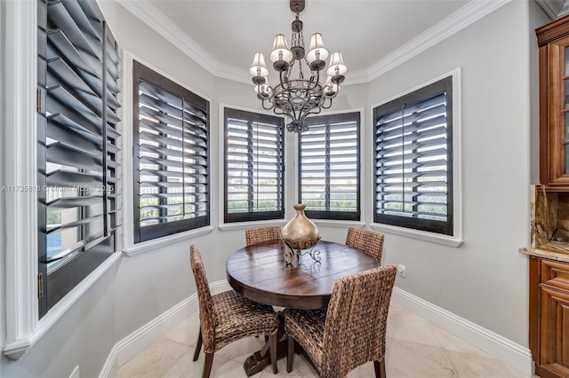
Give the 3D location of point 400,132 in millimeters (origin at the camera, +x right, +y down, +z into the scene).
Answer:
(1304, -634, 2676)

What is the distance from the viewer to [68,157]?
1126 mm

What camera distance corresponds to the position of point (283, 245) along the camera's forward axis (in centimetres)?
237

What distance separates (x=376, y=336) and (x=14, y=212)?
1.73 m

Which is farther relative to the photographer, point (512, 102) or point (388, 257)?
point (388, 257)

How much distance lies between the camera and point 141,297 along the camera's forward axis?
6.50 feet

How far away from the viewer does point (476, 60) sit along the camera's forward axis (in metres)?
2.02

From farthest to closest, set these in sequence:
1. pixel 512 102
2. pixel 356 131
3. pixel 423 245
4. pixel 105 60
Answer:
pixel 356 131 → pixel 423 245 → pixel 512 102 → pixel 105 60

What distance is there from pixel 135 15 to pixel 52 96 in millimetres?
1389

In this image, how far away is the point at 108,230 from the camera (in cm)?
153

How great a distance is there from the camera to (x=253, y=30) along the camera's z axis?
7.52 ft

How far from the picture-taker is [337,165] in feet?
10.5

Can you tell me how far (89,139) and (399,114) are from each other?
2811mm

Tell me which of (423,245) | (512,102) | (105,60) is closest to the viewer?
(105,60)

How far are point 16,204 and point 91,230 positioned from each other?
2.66 feet

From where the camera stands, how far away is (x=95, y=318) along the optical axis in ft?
4.80

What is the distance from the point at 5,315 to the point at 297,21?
226 cm

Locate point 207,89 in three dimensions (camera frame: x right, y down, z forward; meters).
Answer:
(-0.90, -1.17, 2.79)

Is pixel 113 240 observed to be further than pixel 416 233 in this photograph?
No

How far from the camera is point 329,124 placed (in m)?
3.24

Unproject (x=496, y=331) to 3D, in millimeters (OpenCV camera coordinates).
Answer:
(1678, 1129, 1885)

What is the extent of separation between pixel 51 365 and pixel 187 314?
155 centimetres

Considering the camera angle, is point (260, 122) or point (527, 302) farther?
point (260, 122)
